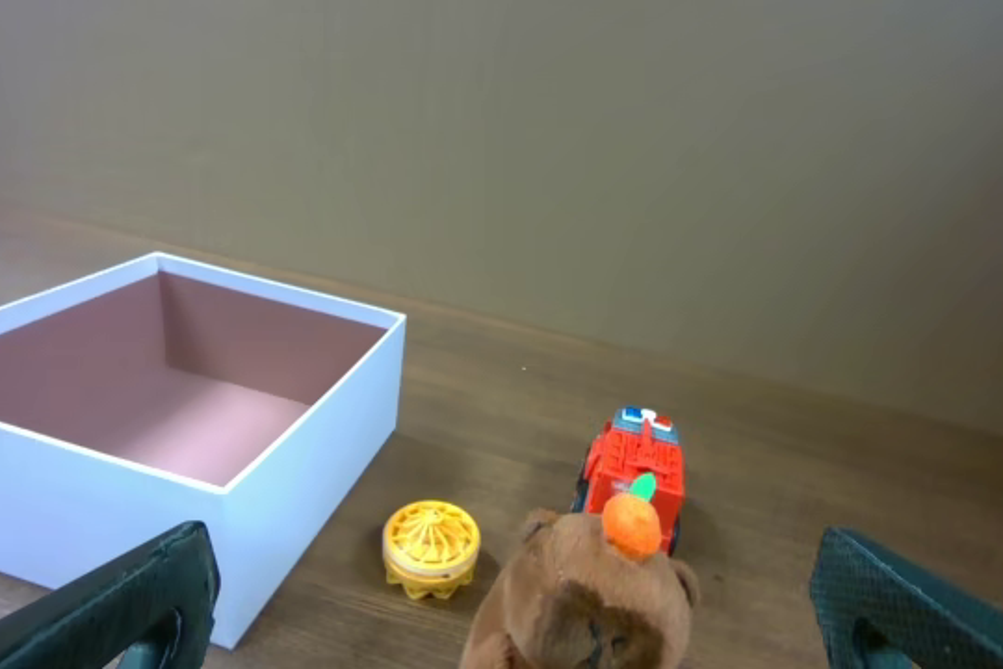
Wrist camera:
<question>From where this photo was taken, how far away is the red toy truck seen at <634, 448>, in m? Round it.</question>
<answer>0.35 meters</answer>
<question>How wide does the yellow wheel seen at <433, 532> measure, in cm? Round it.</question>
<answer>5 centimeters</answer>
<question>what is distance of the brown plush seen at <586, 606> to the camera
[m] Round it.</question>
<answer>0.18 meters</answer>
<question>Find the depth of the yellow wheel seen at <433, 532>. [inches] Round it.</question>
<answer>13 inches</answer>
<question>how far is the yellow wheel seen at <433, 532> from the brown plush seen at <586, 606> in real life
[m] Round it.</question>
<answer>0.15 meters</answer>
